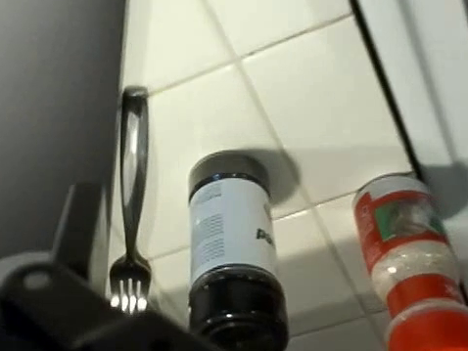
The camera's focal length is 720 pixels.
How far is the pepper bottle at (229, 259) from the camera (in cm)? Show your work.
Real span ≈ 4.2 cm
Edges: (190, 261), (276, 258)
Apparent span = sqrt((276 - 190)^2 + (261 - 258)^2) = 86 px
Depth = focal length * real span / apparent span = 720 * 4.2 / 86 = 35.2 cm
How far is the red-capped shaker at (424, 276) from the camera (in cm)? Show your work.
Real span ≈ 4.3 cm
Edges: (377, 295), (458, 263)
Apparent span = sqrt((458 - 377)^2 + (295 - 263)^2) = 87 px
Depth = focal length * real span / apparent span = 720 * 4.3 / 87 = 35.6 cm
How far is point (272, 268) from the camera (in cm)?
34.6
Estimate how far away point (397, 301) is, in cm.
35.3
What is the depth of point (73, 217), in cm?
13.8
